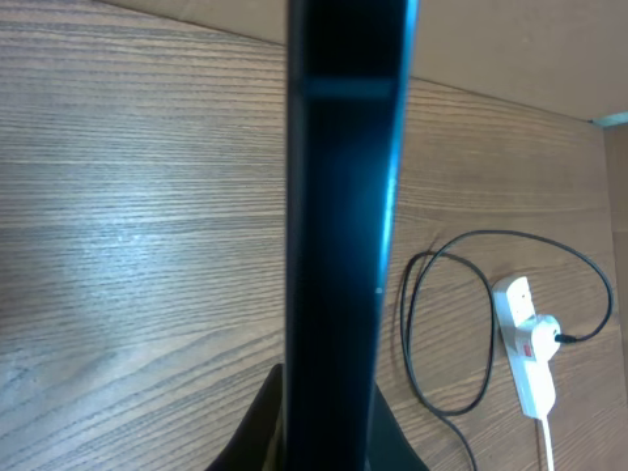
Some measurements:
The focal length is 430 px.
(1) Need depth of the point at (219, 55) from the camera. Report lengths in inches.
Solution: 14.3 in
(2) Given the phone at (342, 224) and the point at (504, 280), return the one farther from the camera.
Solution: The point at (504, 280)
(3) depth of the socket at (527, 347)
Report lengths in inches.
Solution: 22.1 in
